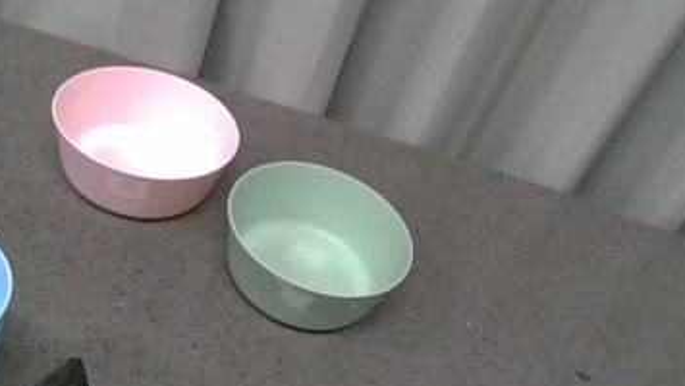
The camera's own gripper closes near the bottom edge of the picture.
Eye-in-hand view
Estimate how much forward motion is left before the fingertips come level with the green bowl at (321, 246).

14.3 inches

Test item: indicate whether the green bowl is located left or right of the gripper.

Left

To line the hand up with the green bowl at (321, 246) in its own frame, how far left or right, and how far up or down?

Left 0.6 inches, down 8.4 inches

